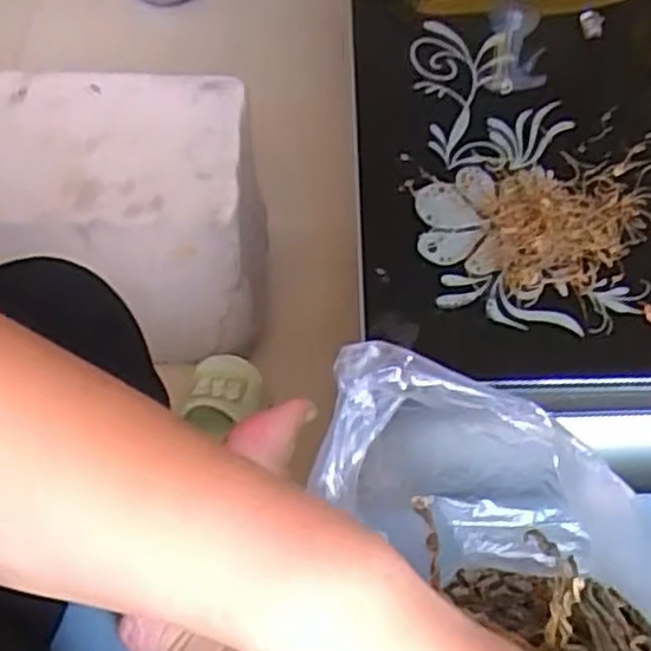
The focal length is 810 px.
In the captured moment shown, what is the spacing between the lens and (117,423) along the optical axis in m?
0.30

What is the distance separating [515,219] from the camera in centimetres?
58.2

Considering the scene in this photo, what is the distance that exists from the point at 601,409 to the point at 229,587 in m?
0.35

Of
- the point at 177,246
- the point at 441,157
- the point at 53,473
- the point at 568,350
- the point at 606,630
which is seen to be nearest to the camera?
the point at 53,473

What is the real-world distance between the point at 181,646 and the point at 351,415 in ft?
0.70

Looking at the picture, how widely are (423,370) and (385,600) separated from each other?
0.316ft

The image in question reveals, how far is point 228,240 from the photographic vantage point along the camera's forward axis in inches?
37.12

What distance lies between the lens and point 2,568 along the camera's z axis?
286 millimetres

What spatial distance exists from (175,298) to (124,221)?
11.3 centimetres

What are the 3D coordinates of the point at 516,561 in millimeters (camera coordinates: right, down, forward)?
(103, 128, 420)

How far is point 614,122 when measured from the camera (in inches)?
26.21

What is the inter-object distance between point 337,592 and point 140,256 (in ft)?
2.36

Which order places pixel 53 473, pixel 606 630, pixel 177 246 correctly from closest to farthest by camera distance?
1. pixel 53 473
2. pixel 606 630
3. pixel 177 246

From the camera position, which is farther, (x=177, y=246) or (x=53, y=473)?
(x=177, y=246)

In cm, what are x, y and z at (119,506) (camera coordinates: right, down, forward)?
(-6.9, 6.2, 28.2)

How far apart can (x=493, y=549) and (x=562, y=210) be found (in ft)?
0.89

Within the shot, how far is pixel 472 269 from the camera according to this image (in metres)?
0.56

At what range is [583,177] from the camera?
24.18 inches

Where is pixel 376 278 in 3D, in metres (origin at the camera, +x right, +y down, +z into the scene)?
(0.036, -0.030, 0.557)

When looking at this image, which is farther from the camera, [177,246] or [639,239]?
[177,246]

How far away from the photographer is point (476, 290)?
552mm

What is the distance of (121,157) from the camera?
3.400ft

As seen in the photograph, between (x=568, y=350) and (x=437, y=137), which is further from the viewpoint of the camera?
(x=437, y=137)
